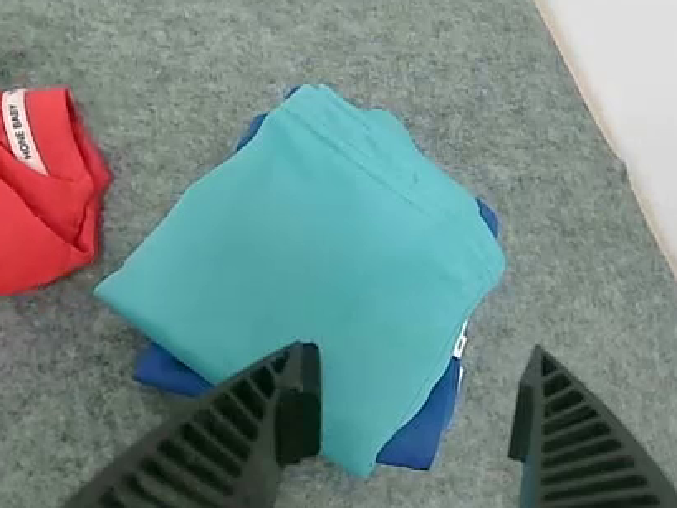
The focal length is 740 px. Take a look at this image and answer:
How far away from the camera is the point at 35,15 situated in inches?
16.25

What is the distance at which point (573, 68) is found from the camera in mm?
573

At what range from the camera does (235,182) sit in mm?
346

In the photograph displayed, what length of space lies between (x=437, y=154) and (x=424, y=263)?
143 mm

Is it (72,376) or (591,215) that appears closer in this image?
(72,376)

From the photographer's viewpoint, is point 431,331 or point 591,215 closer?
point 431,331

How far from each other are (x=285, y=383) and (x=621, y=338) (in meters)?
0.40

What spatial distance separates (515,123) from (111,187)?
0.932ft

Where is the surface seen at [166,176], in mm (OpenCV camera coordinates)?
(-91, -41, 400)

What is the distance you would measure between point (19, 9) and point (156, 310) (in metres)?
0.20

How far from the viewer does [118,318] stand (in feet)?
1.17

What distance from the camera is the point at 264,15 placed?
0.48 metres

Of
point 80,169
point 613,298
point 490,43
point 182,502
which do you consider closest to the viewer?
point 182,502

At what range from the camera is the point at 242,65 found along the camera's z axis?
453mm

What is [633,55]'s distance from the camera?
1.765 ft

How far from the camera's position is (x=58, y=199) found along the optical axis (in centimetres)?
35.4

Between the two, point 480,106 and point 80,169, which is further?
point 480,106

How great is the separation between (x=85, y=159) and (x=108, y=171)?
0.01 metres

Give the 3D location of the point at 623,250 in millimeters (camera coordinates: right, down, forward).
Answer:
(197, -2, 508)

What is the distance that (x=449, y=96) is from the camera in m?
0.51

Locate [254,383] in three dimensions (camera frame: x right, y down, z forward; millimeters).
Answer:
(-13, 21, 120)

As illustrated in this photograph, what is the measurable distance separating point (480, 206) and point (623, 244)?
6.16 inches

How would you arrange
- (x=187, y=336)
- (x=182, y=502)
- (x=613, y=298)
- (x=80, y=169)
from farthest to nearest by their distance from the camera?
(x=613, y=298) > (x=80, y=169) > (x=187, y=336) > (x=182, y=502)
